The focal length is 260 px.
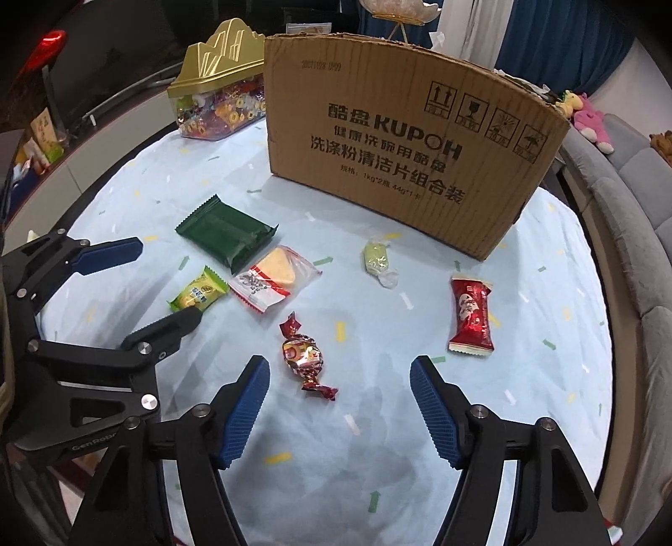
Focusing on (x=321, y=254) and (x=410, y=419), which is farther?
(x=321, y=254)

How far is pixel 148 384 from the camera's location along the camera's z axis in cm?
8.2

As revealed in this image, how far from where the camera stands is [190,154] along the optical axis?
0.282 m

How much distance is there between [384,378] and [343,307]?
57 millimetres

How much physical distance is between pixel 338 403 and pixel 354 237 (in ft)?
0.435

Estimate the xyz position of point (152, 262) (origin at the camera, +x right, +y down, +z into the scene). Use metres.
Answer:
(-0.169, -0.024, 0.188)

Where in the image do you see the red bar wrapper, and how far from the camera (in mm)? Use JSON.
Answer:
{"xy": [471, 316], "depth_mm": 163}

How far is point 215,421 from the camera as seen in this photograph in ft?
0.227

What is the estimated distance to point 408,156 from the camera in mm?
169

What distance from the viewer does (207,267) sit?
0.178 m

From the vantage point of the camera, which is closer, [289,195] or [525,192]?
[525,192]

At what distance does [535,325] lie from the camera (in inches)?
7.09

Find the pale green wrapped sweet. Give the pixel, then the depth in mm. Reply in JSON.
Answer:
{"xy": [378, 261], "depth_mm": 192}

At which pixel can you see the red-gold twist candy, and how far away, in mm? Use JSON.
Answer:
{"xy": [305, 357], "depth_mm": 144}

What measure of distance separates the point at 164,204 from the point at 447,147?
280 millimetres

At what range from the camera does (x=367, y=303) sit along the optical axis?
0.183m

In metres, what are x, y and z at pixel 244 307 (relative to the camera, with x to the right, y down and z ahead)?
(-0.067, 0.013, 0.174)

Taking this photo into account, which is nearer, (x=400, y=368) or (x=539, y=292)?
(x=400, y=368)

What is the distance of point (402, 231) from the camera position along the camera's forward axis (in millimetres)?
223

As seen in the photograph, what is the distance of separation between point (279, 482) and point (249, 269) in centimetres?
14.4
